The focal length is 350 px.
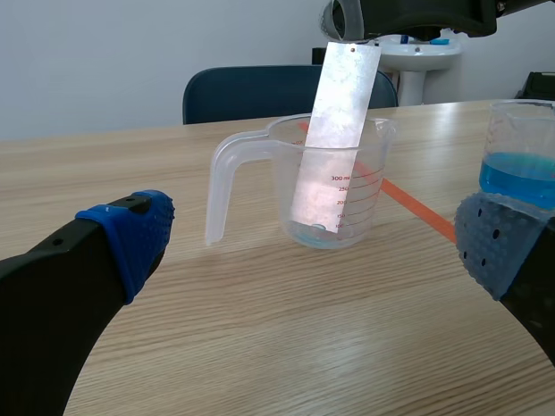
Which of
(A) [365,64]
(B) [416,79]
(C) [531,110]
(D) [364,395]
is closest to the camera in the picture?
(D) [364,395]

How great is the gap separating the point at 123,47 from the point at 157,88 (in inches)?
6.88

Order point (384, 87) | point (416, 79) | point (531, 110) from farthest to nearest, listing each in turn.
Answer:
point (416, 79), point (384, 87), point (531, 110)

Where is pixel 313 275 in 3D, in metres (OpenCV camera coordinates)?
(0.025, 0.047, 0.244)

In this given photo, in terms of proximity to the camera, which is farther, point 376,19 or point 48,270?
point 376,19

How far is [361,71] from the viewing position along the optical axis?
273mm

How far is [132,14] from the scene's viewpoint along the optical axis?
1.197 meters

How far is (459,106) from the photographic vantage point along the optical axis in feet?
2.371

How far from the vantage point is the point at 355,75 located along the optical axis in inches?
10.80

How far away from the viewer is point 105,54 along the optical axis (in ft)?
3.889

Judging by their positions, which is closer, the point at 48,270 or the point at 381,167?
the point at 48,270

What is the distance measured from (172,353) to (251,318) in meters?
0.048

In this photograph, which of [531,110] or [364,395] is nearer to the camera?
[364,395]

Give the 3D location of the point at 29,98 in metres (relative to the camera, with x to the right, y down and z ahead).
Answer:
(-0.785, -0.346, 1.111)

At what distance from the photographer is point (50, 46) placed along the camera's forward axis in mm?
1092

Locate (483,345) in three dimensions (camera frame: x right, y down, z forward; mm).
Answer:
(113, 76, 189)

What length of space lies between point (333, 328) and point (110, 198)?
0.862 ft

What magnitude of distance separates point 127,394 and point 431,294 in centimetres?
18.5

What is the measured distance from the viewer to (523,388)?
166mm

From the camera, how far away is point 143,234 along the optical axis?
10.2 centimetres

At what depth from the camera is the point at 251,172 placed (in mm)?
412

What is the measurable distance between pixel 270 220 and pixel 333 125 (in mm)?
98

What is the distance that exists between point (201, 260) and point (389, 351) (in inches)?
5.64
